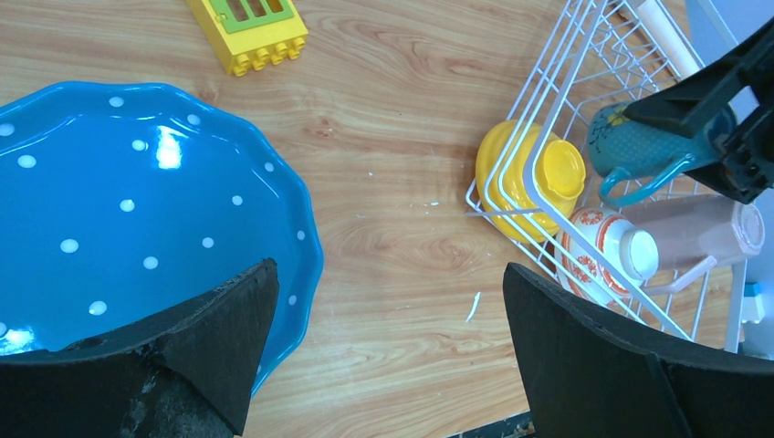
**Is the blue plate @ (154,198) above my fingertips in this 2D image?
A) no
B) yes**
B

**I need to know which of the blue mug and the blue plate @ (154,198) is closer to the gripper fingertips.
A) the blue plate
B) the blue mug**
A

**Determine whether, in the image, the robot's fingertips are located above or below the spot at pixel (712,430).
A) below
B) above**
B

